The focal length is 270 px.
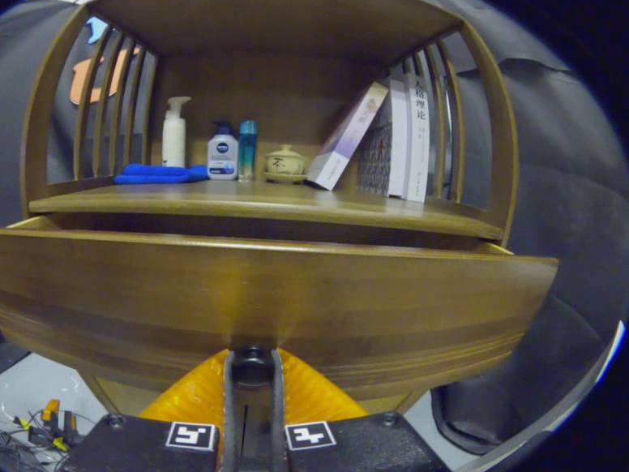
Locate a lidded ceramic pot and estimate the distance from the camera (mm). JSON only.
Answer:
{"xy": [284, 161], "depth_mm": 454}

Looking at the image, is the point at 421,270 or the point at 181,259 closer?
the point at 181,259

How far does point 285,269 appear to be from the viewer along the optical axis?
5.01 inches

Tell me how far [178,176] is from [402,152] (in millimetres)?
359

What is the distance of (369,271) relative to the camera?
137 mm

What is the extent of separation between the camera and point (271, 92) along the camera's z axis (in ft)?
1.574

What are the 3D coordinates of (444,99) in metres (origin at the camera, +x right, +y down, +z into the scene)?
(0.230, -0.255, 0.338)

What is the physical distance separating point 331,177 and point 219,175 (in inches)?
8.74

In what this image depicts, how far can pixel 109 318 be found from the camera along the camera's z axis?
4.54 inches

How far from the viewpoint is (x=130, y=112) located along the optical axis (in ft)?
1.127

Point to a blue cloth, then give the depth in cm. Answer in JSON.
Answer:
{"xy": [157, 173], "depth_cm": 35.6}

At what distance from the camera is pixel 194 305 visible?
12.3cm

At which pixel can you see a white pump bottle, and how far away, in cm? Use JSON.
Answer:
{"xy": [174, 134], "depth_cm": 40.1}

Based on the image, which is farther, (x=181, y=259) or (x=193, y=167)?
(x=193, y=167)

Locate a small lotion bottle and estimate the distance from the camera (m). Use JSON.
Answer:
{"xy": [222, 152], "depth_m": 0.464}

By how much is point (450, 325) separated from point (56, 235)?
0.882 ft

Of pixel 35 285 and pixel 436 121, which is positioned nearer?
pixel 35 285

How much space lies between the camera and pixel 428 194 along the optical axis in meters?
0.420

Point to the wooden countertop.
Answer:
(263, 197)

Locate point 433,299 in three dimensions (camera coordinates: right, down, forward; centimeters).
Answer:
(7.8, 4.3, 15.4)

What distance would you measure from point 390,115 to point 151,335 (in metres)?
0.457

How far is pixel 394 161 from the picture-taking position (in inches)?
15.92
